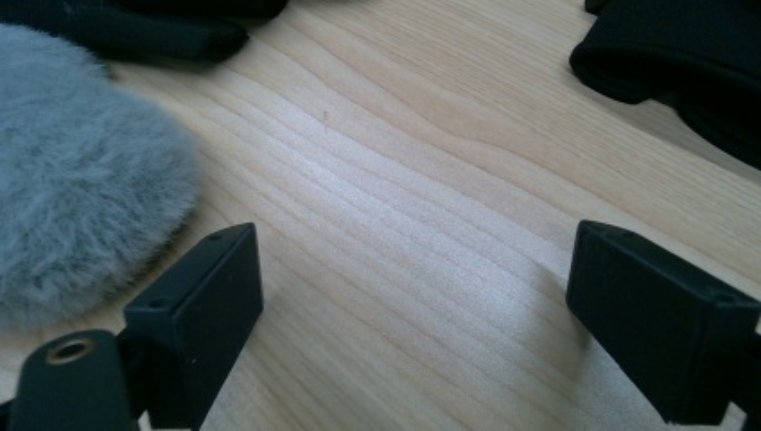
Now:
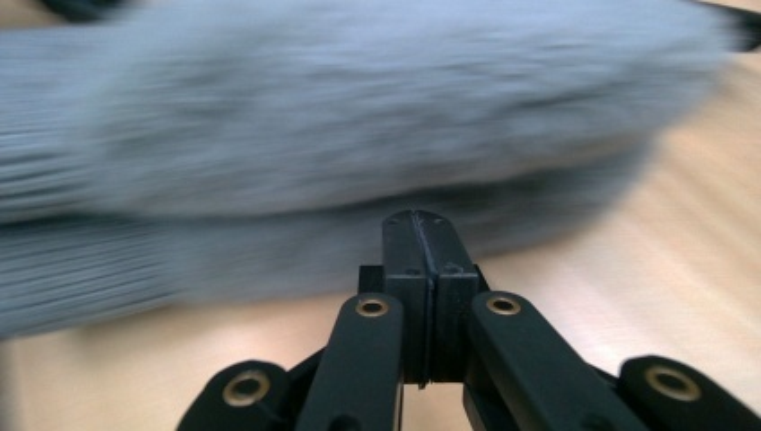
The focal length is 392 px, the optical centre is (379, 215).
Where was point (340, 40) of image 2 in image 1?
out of view
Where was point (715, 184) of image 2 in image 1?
[344, 45]
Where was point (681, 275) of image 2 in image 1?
[302, 127]
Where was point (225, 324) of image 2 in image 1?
out of view
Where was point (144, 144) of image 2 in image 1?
out of view
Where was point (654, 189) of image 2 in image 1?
[288, 59]
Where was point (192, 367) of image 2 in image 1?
out of view
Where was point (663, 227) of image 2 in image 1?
[292, 89]
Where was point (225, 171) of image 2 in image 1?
out of view
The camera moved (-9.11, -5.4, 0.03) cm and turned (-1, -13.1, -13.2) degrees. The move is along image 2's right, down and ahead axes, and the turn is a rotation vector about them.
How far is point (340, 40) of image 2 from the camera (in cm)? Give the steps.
In image 1: out of view, so can't triangulate
Depth by eye ≈ 7.5 cm
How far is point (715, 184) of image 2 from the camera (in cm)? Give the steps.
In image 1: (344, 45)
Lens distortion: small
Without the rotation = (344, 45) rotated by (1, 13.1, 13.2) degrees = (475, 41)
Parallax in x = 475 - 715 = -240 px
Pixels from centre = 475 - 379 = 96 px
Depth = (focal length · move right - pixels from centre · move ahead) / parallax = (392 · (-9.11) - 96 · 0.03) / (-240) = (-3571.12 - 2.88) / (-240) = -3574 / (-240) = 14.9 cm
